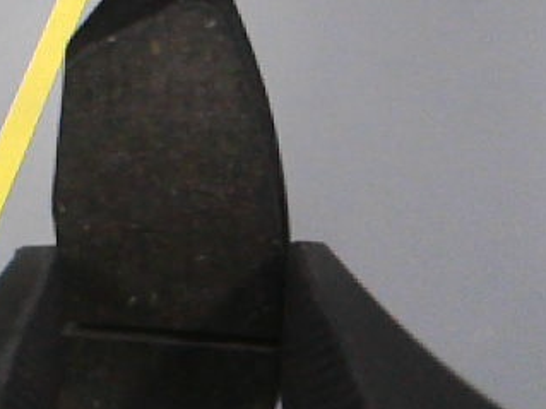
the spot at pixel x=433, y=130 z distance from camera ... 1.39 meters
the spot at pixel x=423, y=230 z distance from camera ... 1.31 meters
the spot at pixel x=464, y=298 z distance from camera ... 1.26 meters
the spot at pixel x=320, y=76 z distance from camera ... 1.42 meters
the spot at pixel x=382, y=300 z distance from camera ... 0.69 meters
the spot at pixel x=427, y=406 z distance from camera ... 0.08 meters
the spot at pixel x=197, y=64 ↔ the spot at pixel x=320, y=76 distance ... 1.32 meters
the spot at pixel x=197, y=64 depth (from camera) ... 0.12 meters
